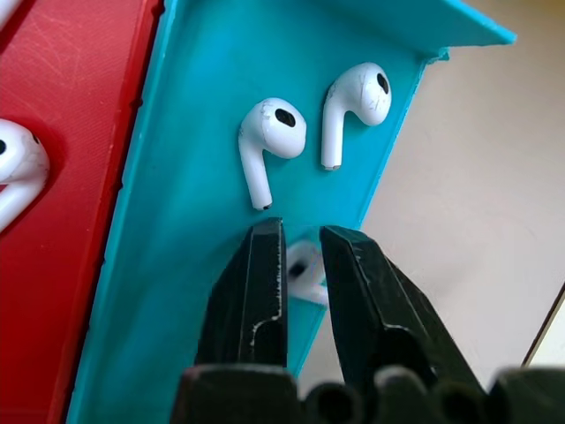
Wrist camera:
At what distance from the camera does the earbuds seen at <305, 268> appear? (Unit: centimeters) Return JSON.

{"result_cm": 10.8}

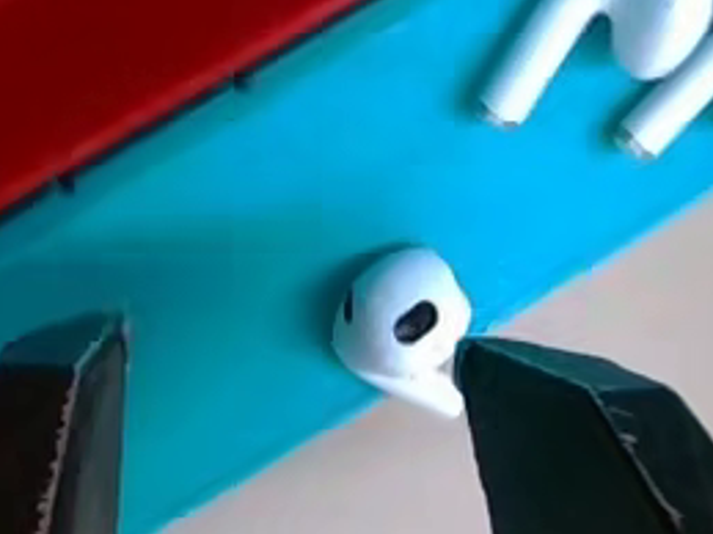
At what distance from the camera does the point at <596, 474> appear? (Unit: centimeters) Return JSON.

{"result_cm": 8.1}

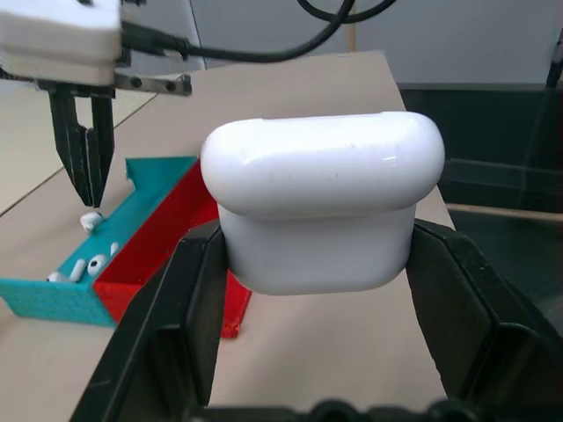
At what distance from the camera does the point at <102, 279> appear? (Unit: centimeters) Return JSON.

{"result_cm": 18.0}

